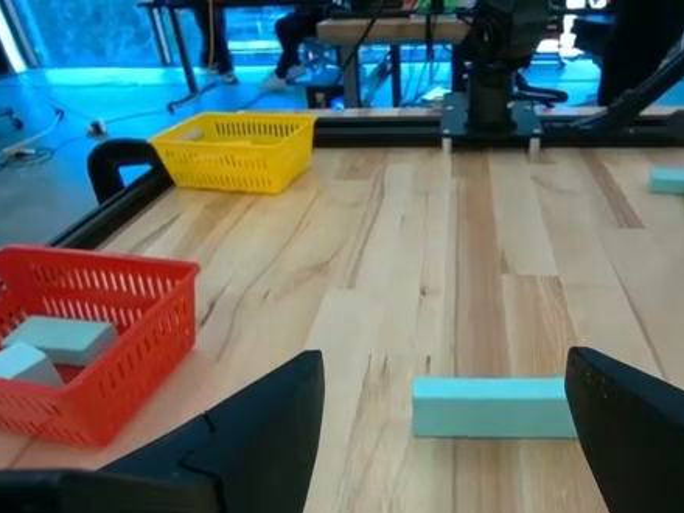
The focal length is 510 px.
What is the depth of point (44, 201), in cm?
256.2
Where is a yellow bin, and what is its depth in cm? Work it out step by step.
Position in the image: (240, 153)
Edges: (159, 153), (311, 153)
Size in pixels = 311 - 159 = 152 px
Physical size ≈ 16.2 cm
Depth = focal length × physical size / size in pixels = 510 × 16.2 / 152 = 54.4 cm
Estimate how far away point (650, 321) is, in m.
0.339
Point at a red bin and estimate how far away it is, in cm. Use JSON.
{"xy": [28, 280], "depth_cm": 34.2}
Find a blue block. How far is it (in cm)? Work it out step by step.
Position in the image: (498, 409)
Edges: (494, 378), (494, 437)
Size in pixels = 437 - 378 = 59 px
Physical size ≈ 3.1 cm
Depth = focal length × physical size / size in pixels = 510 × 3.1 / 59 = 26.8 cm
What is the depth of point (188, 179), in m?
0.549
